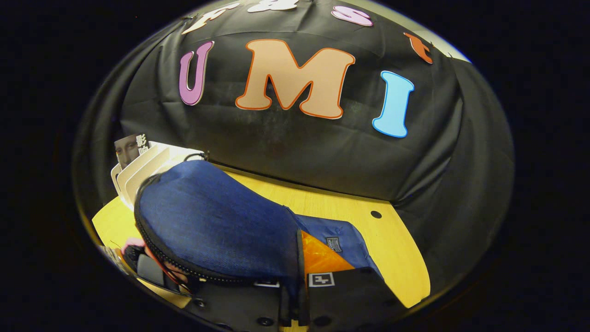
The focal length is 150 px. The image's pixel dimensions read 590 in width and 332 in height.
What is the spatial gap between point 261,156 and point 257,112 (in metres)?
0.177

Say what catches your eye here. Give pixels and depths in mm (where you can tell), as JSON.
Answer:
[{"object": "yellow counter", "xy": [392, 244], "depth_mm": 336}, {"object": "blue schoolbag", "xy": [216, 225]}, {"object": "book", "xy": [130, 149]}, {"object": "white bookshelf", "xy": [138, 170]}]

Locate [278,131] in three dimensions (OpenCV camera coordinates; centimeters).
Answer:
(-5.6, -14.7, 47.4)

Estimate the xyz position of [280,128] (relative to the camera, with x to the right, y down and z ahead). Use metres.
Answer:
(-0.050, -0.155, 0.470)

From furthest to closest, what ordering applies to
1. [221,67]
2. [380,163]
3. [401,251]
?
1. [380,163]
2. [221,67]
3. [401,251]

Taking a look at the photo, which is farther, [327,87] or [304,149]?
[304,149]

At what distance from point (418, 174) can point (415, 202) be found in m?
0.191

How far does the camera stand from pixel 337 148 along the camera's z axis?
493 millimetres

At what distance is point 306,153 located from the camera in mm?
508

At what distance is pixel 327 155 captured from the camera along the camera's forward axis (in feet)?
1.663

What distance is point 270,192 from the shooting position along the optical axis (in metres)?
0.517

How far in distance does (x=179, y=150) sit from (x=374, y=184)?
712 millimetres

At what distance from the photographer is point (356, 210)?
500 mm

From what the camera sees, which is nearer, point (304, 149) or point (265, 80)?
point (265, 80)

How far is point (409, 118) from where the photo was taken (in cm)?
41.5

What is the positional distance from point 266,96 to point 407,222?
0.958 m

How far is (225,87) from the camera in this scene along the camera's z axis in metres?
0.391

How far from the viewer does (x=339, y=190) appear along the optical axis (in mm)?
579
